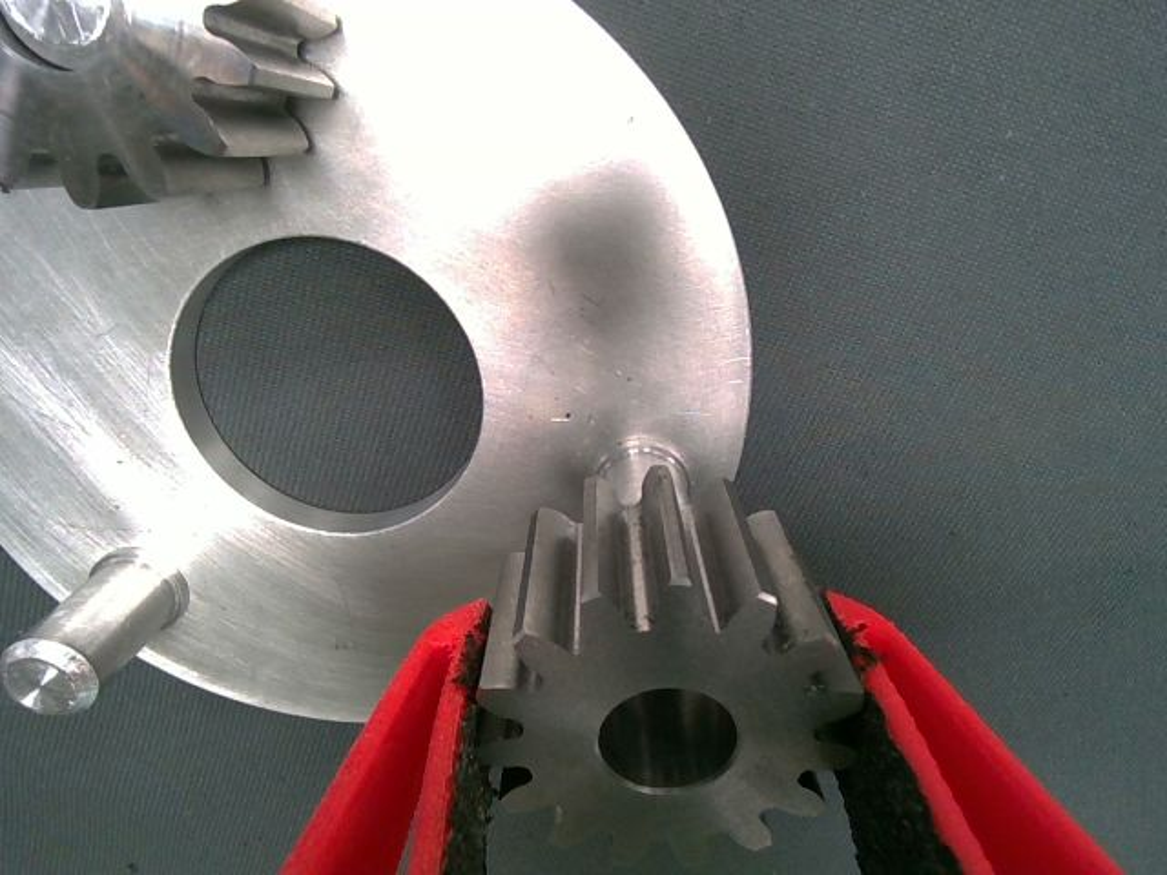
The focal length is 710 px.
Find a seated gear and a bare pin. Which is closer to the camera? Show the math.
Seated gear: pixel (166, 93), depth: about 6.9 cm
Bare pin: pixel (82, 646), depth: about 10.3 cm
Compare the depths: 6.9 < 10.3
Closer to the camera: seated gear
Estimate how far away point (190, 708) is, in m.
0.143
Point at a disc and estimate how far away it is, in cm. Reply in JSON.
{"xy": [549, 239], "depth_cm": 10.0}
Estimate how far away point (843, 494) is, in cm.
12.4
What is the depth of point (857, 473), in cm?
12.3
